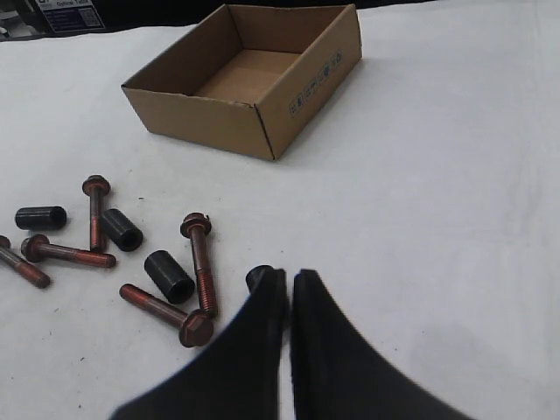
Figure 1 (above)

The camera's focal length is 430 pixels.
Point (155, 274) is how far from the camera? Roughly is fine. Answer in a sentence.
Seen from the camera, point (155, 274) lies at a depth of 273 mm.

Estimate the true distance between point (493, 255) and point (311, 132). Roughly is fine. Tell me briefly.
Going straight from point (493, 255) to point (311, 132) covers 176 mm.

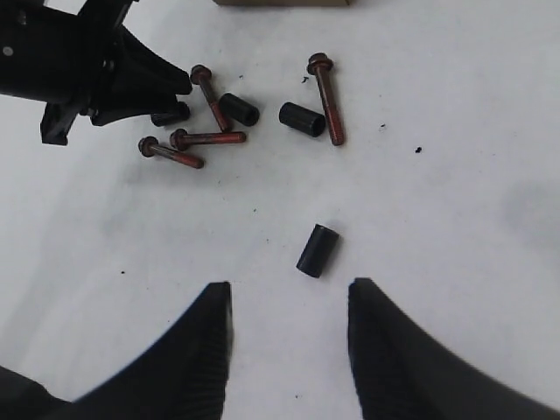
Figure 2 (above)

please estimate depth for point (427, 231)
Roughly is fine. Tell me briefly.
From the lens, point (427, 231) is about 275 mm away.

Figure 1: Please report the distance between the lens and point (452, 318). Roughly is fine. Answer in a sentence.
Relative to the camera, point (452, 318) sits at a depth of 219 mm.

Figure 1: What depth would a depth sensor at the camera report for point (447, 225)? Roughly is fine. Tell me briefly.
From the lens, point (447, 225) is about 260 mm away.

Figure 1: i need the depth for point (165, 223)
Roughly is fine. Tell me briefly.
The distance between the lens and point (165, 223) is 330 mm.

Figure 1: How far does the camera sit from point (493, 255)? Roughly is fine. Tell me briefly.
The distance from the camera to point (493, 255) is 238 mm.

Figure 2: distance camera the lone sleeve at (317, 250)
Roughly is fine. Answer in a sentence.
The picture puts the lone sleeve at (317, 250) at a depth of 291 mm.

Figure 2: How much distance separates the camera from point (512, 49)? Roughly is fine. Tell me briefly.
The z-distance from the camera to point (512, 49) is 277 mm.

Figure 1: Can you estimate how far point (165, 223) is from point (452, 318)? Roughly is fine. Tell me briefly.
Straight-line distance, point (452, 318) to point (165, 223): 213 mm.

